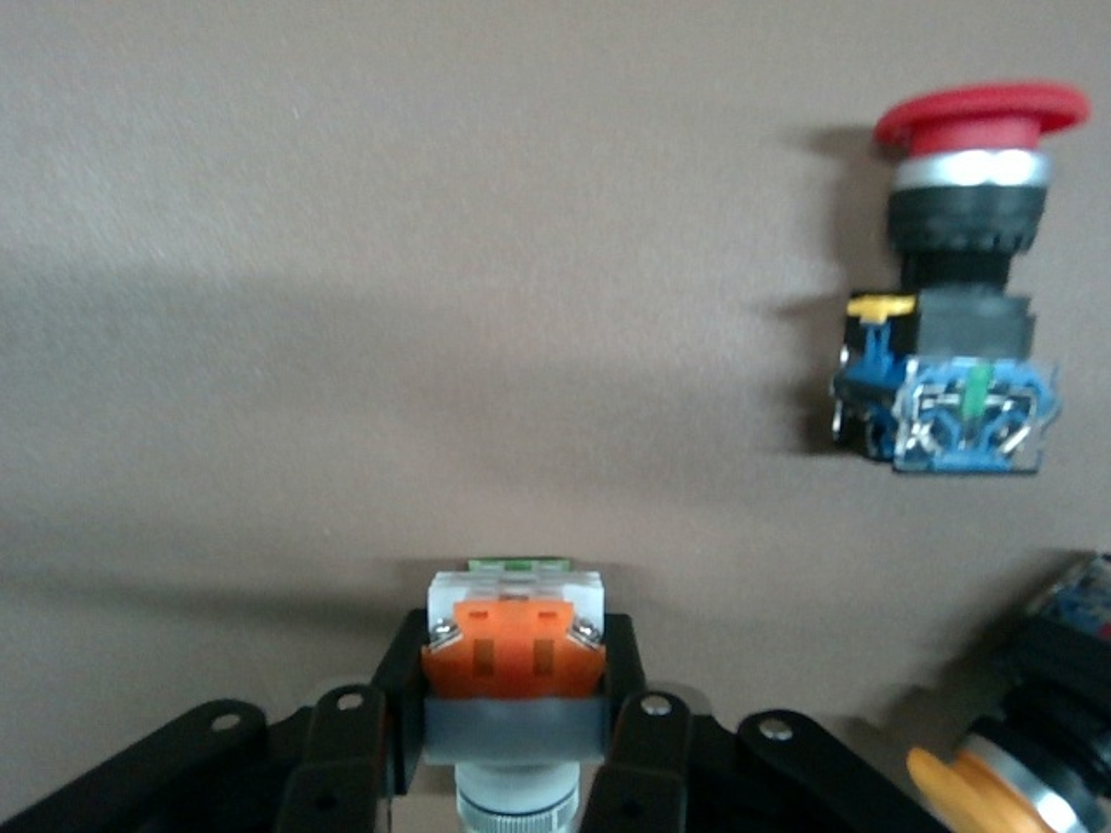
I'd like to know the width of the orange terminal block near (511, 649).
0.8 inches, roughly.
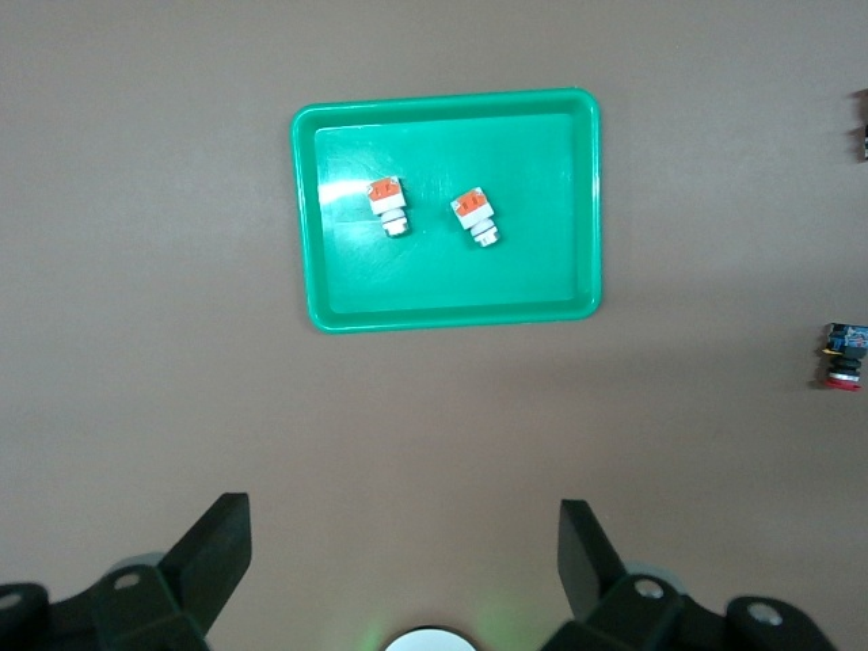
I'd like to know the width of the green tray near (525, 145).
13.2 inches, roughly.
